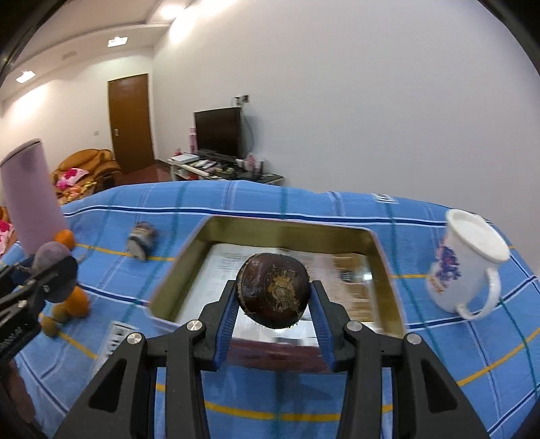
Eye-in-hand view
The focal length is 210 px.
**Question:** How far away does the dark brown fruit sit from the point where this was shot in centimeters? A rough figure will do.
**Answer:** 10 cm

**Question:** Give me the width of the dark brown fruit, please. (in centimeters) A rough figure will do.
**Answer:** 4 cm

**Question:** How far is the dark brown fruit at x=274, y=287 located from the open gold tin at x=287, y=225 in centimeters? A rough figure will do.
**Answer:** 14 cm

